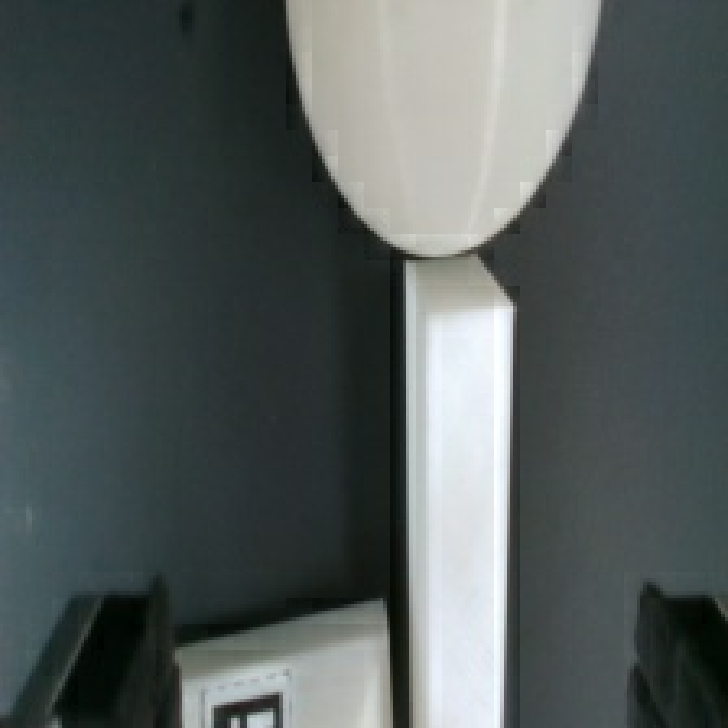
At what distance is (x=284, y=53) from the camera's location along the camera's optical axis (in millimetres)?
132

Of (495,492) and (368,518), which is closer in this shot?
(495,492)

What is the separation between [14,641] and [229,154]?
10.7 centimetres

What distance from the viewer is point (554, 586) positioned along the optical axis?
6.71 inches

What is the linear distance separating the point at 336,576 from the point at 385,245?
61 millimetres

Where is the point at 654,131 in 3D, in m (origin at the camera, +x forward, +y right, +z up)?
(0.145, 0.080, 0.036)

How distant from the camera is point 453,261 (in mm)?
135

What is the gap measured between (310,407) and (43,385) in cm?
7.3

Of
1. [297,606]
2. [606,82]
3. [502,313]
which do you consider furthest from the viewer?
[297,606]

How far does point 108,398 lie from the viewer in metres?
0.144

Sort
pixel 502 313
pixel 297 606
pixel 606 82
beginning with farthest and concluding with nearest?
pixel 297 606, pixel 606 82, pixel 502 313

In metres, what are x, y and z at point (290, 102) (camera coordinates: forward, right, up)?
(0.134, -0.020, 0.038)

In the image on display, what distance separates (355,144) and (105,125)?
0.073 m

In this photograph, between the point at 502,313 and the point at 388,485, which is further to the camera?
the point at 388,485

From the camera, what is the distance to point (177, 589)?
15.7cm

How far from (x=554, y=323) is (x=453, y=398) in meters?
0.049

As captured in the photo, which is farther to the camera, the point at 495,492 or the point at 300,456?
the point at 300,456

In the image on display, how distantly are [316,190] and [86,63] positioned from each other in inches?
2.32

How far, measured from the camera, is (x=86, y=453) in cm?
14.6

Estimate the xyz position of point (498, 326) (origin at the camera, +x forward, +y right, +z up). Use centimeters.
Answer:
(11.7, 3.0, 0.4)

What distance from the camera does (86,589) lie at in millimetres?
154

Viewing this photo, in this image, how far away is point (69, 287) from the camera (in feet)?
0.450

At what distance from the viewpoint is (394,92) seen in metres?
0.092
